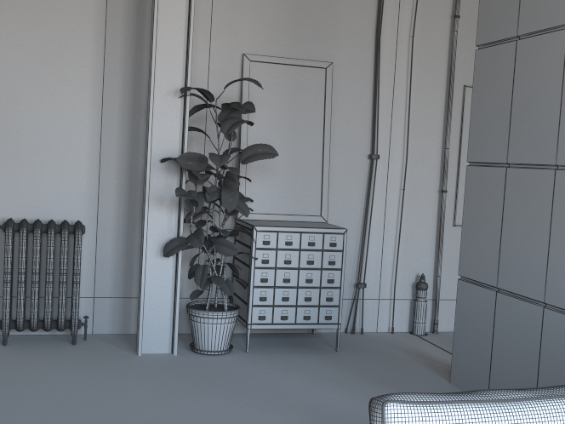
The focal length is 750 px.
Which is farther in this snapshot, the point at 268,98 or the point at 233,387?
the point at 268,98

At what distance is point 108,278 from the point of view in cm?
634

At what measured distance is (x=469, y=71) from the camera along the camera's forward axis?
7.13 metres

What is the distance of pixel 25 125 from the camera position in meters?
6.05

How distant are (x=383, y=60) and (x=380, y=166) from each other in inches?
37.7

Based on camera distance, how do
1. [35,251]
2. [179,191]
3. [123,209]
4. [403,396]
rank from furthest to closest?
[123,209] → [35,251] → [179,191] → [403,396]

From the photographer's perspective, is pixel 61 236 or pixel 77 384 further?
pixel 61 236

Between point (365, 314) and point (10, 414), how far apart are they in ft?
11.7

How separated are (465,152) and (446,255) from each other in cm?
100

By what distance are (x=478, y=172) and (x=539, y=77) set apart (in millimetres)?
864

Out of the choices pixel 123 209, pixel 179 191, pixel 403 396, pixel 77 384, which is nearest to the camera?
pixel 403 396

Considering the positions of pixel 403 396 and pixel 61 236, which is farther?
pixel 61 236

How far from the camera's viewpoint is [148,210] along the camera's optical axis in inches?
226

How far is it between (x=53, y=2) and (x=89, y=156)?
1.26 metres

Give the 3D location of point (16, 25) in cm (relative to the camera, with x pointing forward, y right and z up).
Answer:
(598, -211, 148)

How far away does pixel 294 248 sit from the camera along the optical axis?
6074 mm

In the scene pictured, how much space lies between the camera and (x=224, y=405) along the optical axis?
4.72 m

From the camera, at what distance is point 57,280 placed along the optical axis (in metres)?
6.22

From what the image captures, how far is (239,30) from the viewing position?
21.2 feet

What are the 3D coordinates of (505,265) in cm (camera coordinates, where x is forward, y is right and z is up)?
(490, 145, -34)

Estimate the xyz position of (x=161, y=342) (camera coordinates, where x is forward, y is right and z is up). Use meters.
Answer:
(5.86, -0.94, -1.02)

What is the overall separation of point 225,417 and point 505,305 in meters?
1.93

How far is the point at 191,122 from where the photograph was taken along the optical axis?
6429 millimetres
